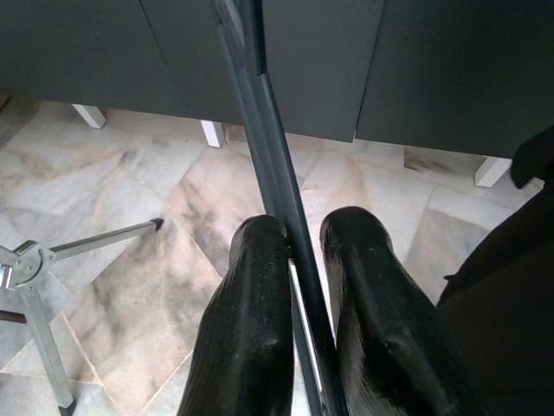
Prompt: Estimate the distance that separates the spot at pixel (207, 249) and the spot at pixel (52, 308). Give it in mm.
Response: 372 millimetres.

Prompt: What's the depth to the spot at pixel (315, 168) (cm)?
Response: 91.6 centimetres.

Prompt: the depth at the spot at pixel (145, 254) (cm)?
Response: 83.4 centimetres.

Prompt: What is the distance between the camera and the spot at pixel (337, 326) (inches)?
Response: 3.1 inches.

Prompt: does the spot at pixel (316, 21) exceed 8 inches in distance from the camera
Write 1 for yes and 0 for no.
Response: 1

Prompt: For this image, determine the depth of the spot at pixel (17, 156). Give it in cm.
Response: 98.6 centimetres.

